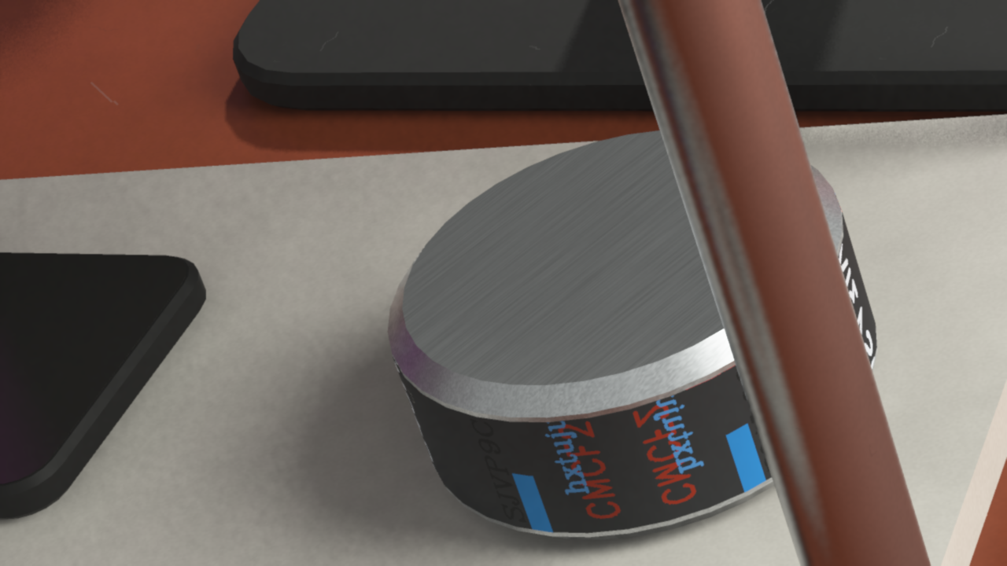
1. The can at (584, 350) — depth? [metres] Reply in plain English.
The camera is separated from the can at (584, 350) by 0.742 m.
2. Point (610, 484) — depth? [metres] Reply in plain English.
The camera is separated from point (610, 484) by 0.742 m.
3. Point (566, 405) — depth? [metres] Reply in plain English.
The camera is separated from point (566, 405) by 0.735 m.
4. Point (713, 384) — depth? [metres] Reply in plain English.
The camera is separated from point (713, 384) by 0.734 m.
